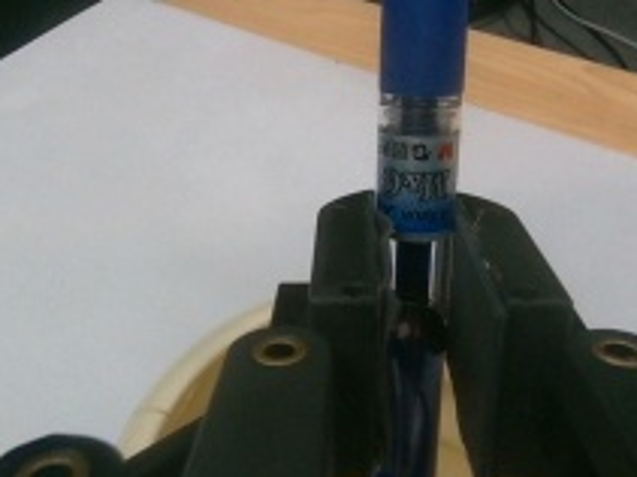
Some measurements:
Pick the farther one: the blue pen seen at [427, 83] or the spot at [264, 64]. The spot at [264, 64].
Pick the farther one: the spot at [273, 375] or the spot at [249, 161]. The spot at [249, 161].
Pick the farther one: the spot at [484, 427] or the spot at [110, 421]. The spot at [110, 421].
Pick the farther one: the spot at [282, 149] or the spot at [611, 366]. The spot at [282, 149].
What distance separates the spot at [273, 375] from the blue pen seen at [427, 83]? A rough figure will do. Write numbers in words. Two inches.
